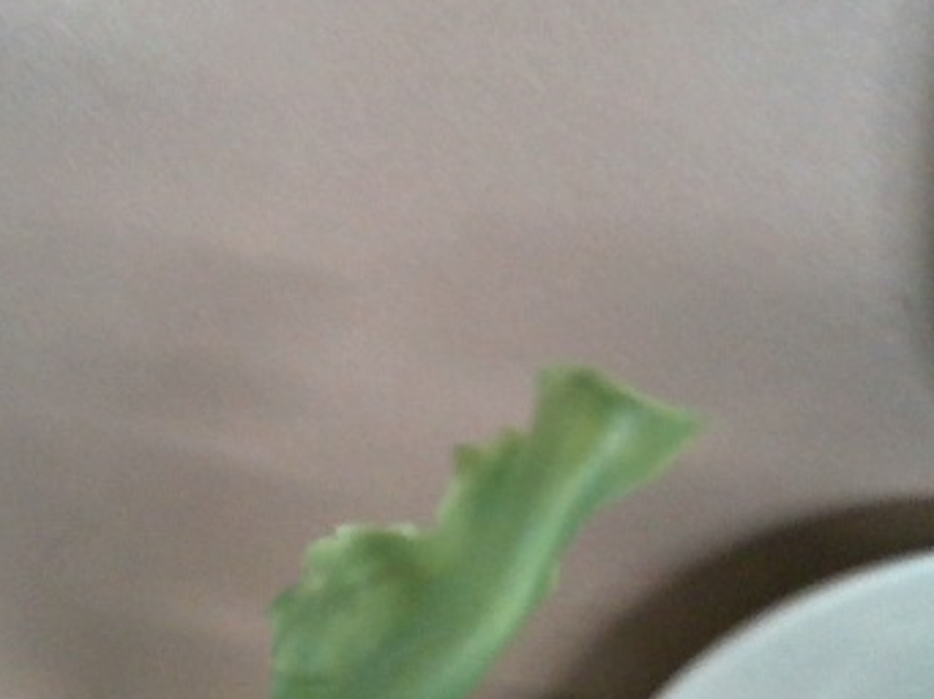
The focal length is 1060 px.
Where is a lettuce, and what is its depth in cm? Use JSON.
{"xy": [394, 621], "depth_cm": 12.3}
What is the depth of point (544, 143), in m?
0.21
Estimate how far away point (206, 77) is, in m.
0.21
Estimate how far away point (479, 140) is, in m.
0.21
